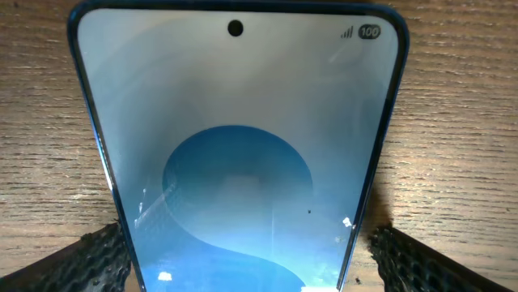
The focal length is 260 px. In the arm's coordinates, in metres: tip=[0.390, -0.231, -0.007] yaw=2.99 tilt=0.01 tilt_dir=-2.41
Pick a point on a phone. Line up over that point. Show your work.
Phone: at (239, 90)
Going straight down, the gripper lands at: (256, 239)
Offset right in the image: about -0.005 m
Offset up in the image: about 0.056 m
Image right, in the arm's axes = (cos(yaw), sin(yaw)) = (cos(2.99), sin(2.99)) = (-0.989, 0.151)
Image up, in the arm's axes = (-sin(yaw), cos(yaw)) = (-0.151, -0.989)
Move = offset right * image right + offset up * image up = -0.005 * (-0.989, 0.151) + 0.056 * (-0.151, -0.989) = (-0.004, -0.056) m
Target = tip + move = (0.390, -0.231) + (-0.004, -0.056) = (0.386, -0.287) m
Length of the move = sqrt((-0.004)^2 + (-0.056)^2) = 0.056 m
Lined up before moving (within 0.02 m)? 0.056 >= 0.02, so no
